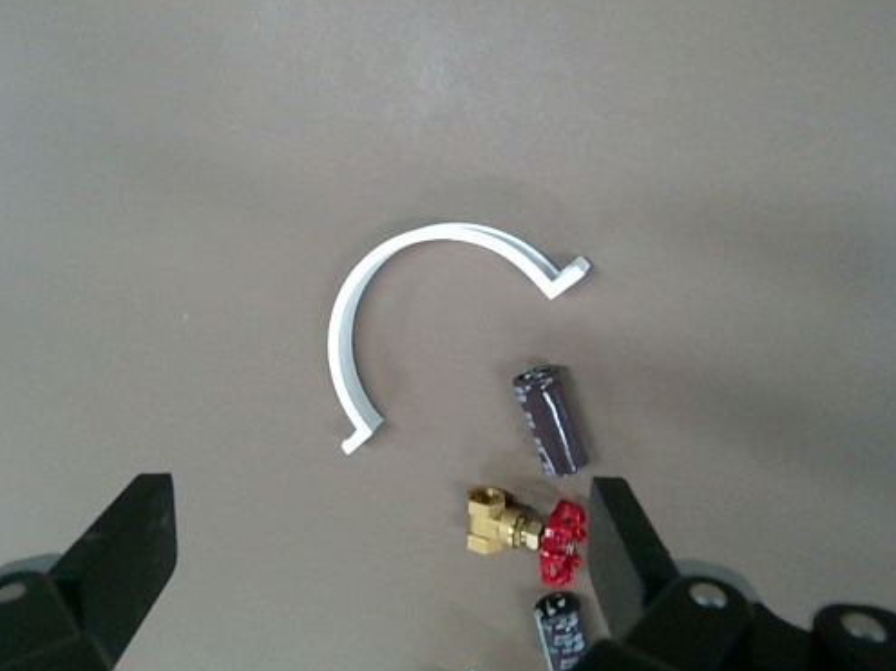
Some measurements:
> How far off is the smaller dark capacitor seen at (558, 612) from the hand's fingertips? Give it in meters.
0.334 m.
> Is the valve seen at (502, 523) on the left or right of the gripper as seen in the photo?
Right.
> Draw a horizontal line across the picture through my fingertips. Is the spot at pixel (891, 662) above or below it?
Below.
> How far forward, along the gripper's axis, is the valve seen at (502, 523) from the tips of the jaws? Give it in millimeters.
263 mm.
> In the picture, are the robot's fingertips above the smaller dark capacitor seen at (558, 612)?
Yes.
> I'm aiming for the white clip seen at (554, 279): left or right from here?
Right.
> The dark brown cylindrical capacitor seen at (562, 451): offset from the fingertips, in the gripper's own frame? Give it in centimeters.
Right: 9.1 cm, down: 8.0 cm, forward: 24.7 cm.
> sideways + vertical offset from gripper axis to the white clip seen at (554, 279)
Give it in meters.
Right: 0.085 m, up: 0.024 m.
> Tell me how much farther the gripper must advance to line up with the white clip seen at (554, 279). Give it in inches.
9.7 in.
